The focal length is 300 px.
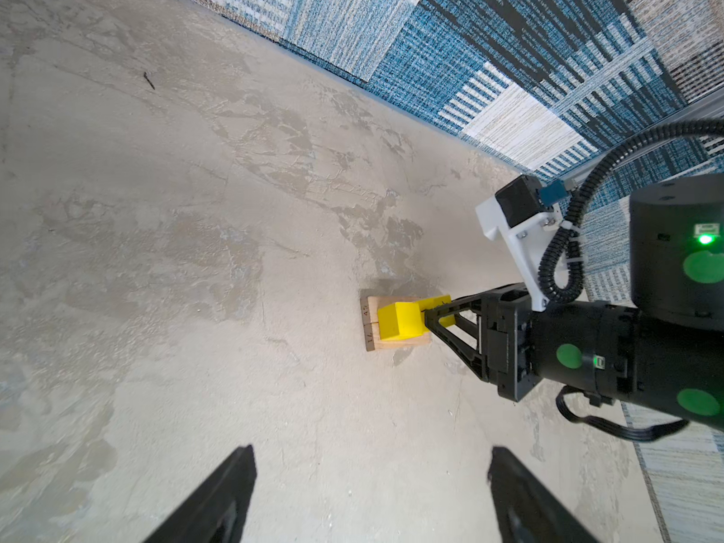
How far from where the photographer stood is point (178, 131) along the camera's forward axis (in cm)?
26.7

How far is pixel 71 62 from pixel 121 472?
0.917 feet

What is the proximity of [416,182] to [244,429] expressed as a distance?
0.341 m

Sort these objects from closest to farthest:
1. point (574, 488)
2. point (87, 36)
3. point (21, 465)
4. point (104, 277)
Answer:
point (21, 465) → point (104, 277) → point (87, 36) → point (574, 488)

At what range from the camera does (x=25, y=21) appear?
23.0cm

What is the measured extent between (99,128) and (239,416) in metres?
0.229

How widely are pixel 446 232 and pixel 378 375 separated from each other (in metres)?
0.222

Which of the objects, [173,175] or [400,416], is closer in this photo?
[173,175]

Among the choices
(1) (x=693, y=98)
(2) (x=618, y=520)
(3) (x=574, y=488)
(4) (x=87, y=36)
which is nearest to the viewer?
(4) (x=87, y=36)

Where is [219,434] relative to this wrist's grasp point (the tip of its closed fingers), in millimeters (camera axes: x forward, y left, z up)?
(126, 102, -59)

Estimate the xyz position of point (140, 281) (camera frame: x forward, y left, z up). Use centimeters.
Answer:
(22.2, 15.7, -0.7)

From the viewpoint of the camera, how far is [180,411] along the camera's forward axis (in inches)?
8.40

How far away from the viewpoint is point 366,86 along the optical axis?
453 millimetres

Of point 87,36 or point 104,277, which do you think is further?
point 87,36

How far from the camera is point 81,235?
212 millimetres

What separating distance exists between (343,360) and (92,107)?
276 mm

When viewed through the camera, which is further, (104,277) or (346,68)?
(346,68)

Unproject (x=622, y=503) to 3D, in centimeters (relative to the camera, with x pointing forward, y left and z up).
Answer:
(47.7, -41.3, -34.3)

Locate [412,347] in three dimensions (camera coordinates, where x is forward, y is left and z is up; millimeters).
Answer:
(335, -55, -77)

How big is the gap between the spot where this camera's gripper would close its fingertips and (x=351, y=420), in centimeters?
19.6

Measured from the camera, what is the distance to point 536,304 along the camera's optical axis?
0.215 metres

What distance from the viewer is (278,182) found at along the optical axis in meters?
0.306

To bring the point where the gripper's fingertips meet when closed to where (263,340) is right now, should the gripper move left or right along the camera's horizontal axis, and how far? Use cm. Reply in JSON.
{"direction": "left", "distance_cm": 8.3}

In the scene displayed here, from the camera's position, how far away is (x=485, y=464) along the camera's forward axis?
1.130ft

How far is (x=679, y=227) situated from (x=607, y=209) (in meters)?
0.664

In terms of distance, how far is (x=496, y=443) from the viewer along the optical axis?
1.191 ft

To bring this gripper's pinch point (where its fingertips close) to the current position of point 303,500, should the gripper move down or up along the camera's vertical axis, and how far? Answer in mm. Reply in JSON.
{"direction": "down", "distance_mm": 114}
